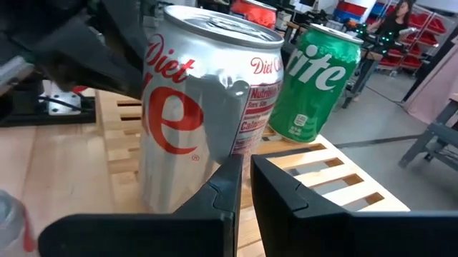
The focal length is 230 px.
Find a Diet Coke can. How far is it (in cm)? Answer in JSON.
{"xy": [213, 65], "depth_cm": 9.6}
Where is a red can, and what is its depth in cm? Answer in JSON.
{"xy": [262, 18], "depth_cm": 29.2}
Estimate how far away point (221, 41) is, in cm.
9.7
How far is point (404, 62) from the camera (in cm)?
518.8
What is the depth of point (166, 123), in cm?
11.0
